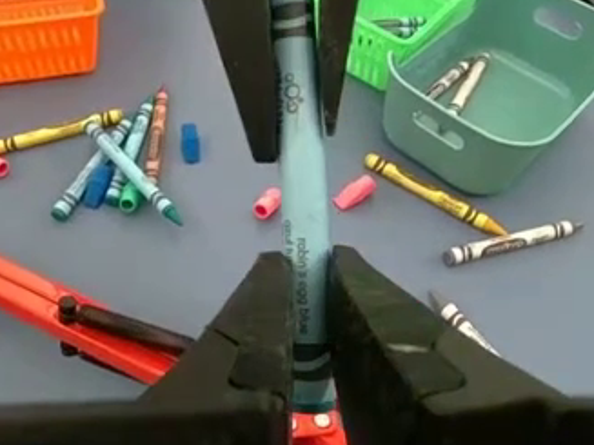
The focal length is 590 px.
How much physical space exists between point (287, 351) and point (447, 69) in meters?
0.39

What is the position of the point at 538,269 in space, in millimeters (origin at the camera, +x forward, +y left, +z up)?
(340, -133, -26)

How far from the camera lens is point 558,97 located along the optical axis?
422mm

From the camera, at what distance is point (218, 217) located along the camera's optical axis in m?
0.34

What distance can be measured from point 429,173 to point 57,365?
0.24 m

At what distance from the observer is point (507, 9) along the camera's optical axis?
1.378 feet

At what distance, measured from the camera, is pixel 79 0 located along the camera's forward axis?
1.431 ft

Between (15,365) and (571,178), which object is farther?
(571,178)

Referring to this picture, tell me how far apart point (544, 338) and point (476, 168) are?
9.7 centimetres

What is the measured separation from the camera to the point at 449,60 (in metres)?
0.42

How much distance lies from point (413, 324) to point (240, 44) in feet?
0.17

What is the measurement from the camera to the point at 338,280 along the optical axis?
0.304ft

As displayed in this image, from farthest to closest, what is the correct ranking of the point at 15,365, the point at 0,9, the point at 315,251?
1. the point at 0,9
2. the point at 15,365
3. the point at 315,251

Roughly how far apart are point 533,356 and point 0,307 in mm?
260

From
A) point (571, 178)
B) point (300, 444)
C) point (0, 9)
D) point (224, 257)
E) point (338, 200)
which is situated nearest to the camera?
point (300, 444)

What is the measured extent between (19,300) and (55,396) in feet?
0.16

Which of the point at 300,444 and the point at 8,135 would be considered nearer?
the point at 300,444

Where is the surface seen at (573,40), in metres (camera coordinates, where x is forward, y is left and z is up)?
(0.406, -0.186, 0.123)

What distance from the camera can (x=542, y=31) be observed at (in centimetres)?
41.7

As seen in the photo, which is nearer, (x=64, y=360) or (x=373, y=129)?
(x=64, y=360)

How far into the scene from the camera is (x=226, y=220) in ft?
1.10

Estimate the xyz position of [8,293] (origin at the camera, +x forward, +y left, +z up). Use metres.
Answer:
(0.263, 0.132, -0.033)

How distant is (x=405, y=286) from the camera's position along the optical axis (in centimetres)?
32.5
